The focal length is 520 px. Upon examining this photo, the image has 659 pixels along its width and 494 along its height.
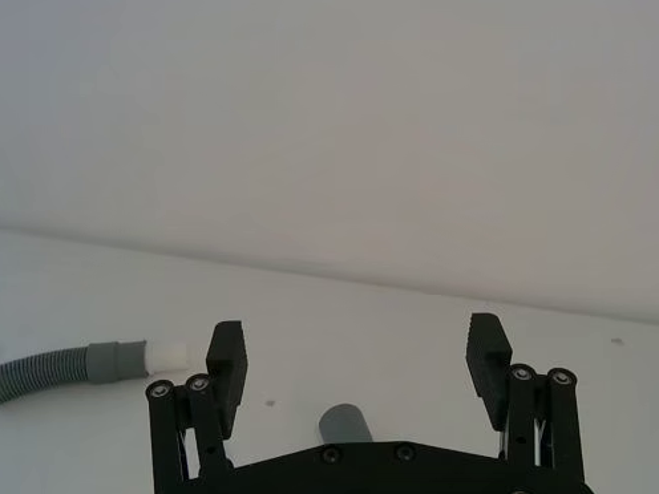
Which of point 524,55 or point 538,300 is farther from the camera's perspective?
point 538,300

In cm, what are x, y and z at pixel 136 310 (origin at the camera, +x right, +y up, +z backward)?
(-15.3, -5.0, -41.3)

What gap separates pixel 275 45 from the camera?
0.396 m

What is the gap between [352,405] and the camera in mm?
299

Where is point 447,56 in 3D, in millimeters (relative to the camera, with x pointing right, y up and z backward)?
(82, 132, -367)

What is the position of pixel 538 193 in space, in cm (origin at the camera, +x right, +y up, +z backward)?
(15.7, 4.0, -39.2)

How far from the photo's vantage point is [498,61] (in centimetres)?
36.0

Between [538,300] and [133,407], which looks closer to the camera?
[133,407]

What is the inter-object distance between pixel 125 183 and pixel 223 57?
158mm

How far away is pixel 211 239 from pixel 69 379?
0.188 m

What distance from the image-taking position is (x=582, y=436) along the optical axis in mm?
316

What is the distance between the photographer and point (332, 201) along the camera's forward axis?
0.441 m

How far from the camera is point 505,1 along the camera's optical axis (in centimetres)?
34.2

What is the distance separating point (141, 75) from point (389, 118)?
0.209 meters

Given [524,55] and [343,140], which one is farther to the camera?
[343,140]

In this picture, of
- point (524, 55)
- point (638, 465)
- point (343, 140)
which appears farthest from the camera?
point (343, 140)

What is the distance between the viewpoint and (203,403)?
0.142 m

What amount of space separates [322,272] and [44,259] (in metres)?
0.255

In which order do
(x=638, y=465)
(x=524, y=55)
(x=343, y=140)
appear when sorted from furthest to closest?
1. (x=343, y=140)
2. (x=524, y=55)
3. (x=638, y=465)

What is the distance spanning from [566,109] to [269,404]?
28.4cm

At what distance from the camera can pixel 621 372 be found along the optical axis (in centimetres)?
36.4

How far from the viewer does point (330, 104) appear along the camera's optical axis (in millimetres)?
406

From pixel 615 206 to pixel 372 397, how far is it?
22.9cm
